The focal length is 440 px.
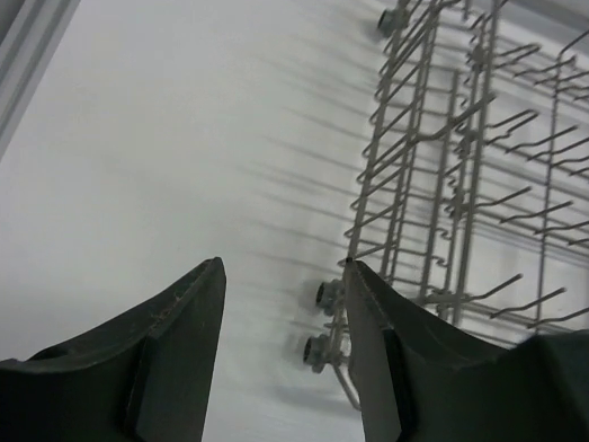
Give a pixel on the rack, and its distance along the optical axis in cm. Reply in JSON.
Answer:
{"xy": [479, 157], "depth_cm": 23.7}

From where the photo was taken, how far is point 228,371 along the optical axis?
0.407 metres

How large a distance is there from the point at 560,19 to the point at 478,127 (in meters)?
0.466

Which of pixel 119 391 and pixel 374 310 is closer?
pixel 119 391

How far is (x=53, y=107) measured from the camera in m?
0.429

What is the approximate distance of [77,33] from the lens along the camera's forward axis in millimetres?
448

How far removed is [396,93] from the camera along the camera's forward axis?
484 mm

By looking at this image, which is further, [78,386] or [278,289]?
[278,289]

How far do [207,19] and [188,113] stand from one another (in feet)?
0.383

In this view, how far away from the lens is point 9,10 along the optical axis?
1.669ft

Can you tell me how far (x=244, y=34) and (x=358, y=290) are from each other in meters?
0.443

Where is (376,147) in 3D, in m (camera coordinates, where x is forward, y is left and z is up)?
(0.460, -0.086, 0.077)

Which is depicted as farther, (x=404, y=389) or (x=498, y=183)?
(x=498, y=183)

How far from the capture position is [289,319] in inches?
16.90

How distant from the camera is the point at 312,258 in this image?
0.448 metres

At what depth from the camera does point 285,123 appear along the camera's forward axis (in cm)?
47.6

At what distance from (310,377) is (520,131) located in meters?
0.380

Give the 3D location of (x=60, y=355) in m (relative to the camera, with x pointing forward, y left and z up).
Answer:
(0.071, 0.037, -0.021)
